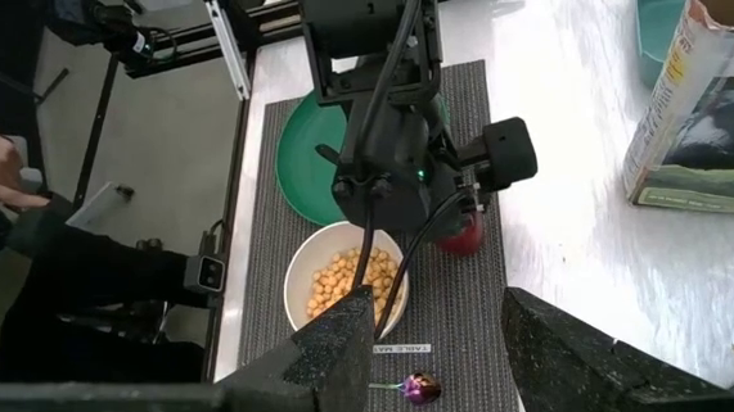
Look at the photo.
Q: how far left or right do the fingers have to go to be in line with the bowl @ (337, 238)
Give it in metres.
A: Left by 0.093 m
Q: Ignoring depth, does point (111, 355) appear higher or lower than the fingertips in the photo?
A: Lower
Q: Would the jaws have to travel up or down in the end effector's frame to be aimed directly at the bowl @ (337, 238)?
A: Down
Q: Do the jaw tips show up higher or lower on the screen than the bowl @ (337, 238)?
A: Lower
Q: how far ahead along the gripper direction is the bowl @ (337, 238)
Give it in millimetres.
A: 395 mm
